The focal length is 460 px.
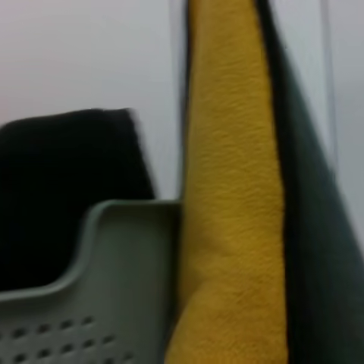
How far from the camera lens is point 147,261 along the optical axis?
222 millimetres

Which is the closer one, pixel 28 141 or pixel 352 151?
pixel 28 141

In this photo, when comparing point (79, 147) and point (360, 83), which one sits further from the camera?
point (360, 83)

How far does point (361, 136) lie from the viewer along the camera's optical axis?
2.805 feet

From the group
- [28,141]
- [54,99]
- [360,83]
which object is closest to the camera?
[28,141]

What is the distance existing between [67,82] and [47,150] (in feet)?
1.040

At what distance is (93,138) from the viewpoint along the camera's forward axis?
19.4 centimetres

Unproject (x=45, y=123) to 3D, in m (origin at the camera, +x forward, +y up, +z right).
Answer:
(0.195, 0.024, -0.057)

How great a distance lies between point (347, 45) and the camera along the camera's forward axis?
34.00 inches

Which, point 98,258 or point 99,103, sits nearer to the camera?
point 98,258

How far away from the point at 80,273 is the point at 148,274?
1.59 inches

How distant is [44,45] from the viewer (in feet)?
1.558

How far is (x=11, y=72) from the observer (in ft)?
1.477

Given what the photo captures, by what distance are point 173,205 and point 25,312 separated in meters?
0.082

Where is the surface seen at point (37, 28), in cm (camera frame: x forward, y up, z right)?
(47.1, 15.5, -14.6)

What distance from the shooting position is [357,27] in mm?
854

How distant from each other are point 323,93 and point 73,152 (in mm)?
765

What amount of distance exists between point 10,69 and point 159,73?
19.0 centimetres

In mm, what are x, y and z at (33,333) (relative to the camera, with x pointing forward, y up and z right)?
(185, -60, -59)

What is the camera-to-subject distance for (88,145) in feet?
0.639

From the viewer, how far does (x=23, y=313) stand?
7.19 inches

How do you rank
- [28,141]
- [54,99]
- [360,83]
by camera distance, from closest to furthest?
[28,141], [54,99], [360,83]
